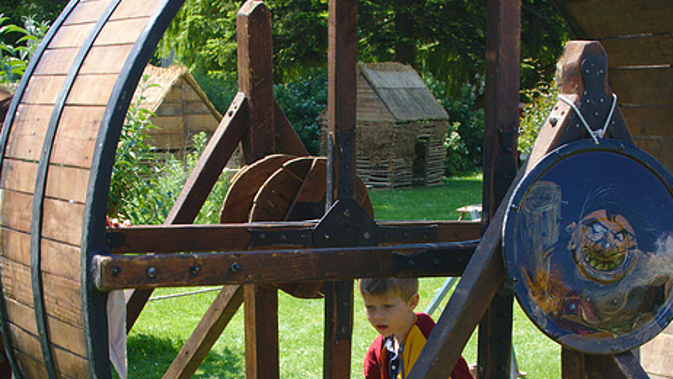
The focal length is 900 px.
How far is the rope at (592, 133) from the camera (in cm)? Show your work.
Edge pixels: (557, 98), (616, 98)
True span: about 16.8 cm
Span in the image = 616 - 557 = 59 px
Distance from the camera = focal length * true span / span in the image = 900 * 16.8 / 59 = 256.3 cm
